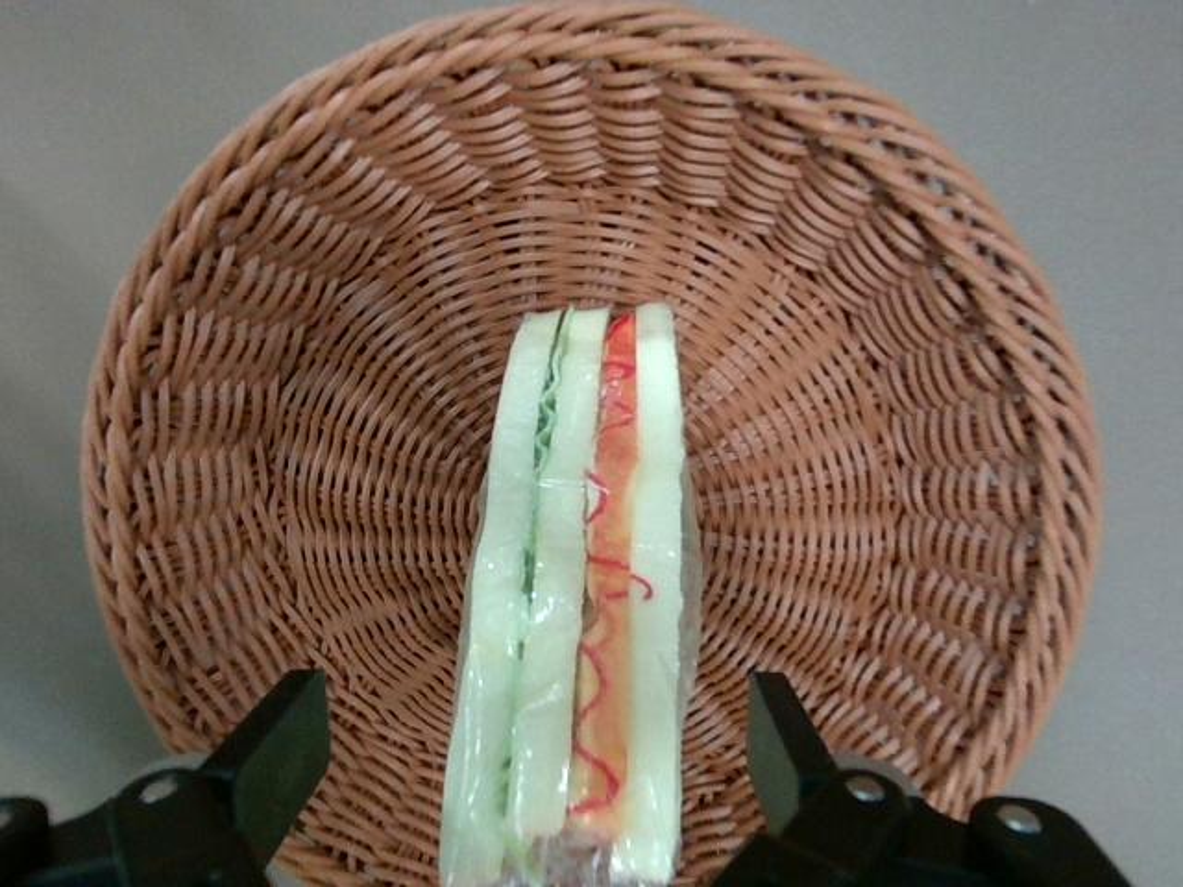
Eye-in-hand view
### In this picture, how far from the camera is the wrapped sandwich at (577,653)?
I'd estimate 160 millimetres.

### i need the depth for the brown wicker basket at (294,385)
Depth: 248 millimetres.

